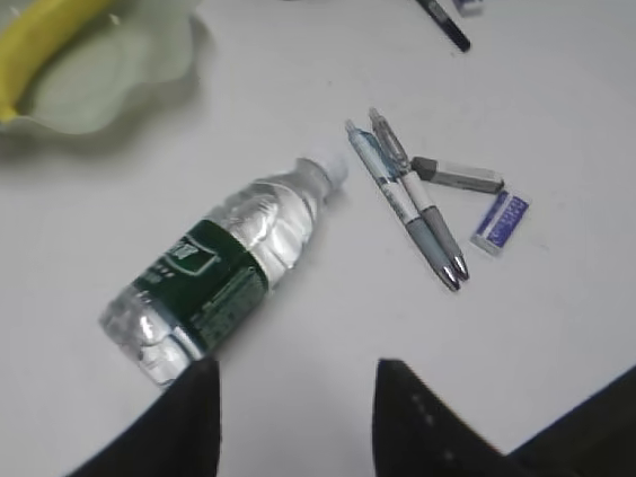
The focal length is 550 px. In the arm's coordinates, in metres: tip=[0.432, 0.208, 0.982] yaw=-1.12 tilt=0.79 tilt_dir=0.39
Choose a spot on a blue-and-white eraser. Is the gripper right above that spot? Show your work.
Blue-and-white eraser: pixel (508, 209)
Spot straight below the gripper: (267, 466)
Error right in the image ≈ 0.165 m
Error up in the image ≈ 0.169 m
Image right, in the arm's axes = (cos(yaw), sin(yaw)) = (cos(-1.12), sin(-1.12)) = (0.436, -0.900)
Image up, in the arm's axes = (-sin(yaw), cos(yaw)) = (0.900, 0.436)
Move = error right × image right + error up × image up = 0.165 × (0.436, -0.900) + 0.169 × (0.900, 0.436) = (0.224, -0.075) m
Goal = tip + move = (0.432, 0.208) + (0.224, -0.075) = (0.656, 0.133) m
Distance to move = √(0.224² + (-0.075)²) = 0.236 m
Lined up (within 0.02 m)? 0.236 ≥ 0.02, so no
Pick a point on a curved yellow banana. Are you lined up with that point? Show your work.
Curved yellow banana: pixel (50, 23)
Spot straight below the gripper: (267, 466)
Error right in the image ≈ -0.159 m
Error up in the image ≈ 0.289 m
Image right, in the arm's axes = (cos(yaw), sin(yaw)) = (cos(-1.12), sin(-1.12)) = (0.436, -0.900)
Image up, in the arm's axes = (-sin(yaw), cos(yaw)) = (0.900, 0.436)
Move = error right × image right + error up × image up = -0.159 × (0.436, -0.900) + 0.289 × (0.900, 0.436) = (0.191, 0.269) m
Goal = tip + move = (0.432, 0.208) + (0.191, 0.269) = (0.623, 0.477) m
Distance to move = √(0.191² + 0.269²) = 0.330 m
Lined up (within 0.02 m)? 0.330 ≥ 0.02, so no
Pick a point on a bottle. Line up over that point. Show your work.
Bottle: pixel (197, 292)
Spot straight below the gripper: (267, 466)
Error right in the image ≈ -0.039 m
Error up in the image ≈ 0.079 m
Image right, in the arm's axes = (cos(yaw), sin(yaw)) = (cos(-1.12), sin(-1.12)) = (0.436, -0.900)
Image up, in the arm's axes = (-sin(yaw), cos(yaw)) = (0.900, 0.436)
Move = error right × image right + error up × image up = -0.039 × (0.436, -0.900) + 0.079 × (0.900, 0.436) = (0.054, 0.070) m
Goal = tip + move = (0.432, 0.208) + (0.054, 0.070) = (0.486, 0.278) m
Distance to move = √(0.054² + 0.070²) = 0.088 m
Lined up before the move (within 0.02 m)? 0.088 ≥ 0.02, so no
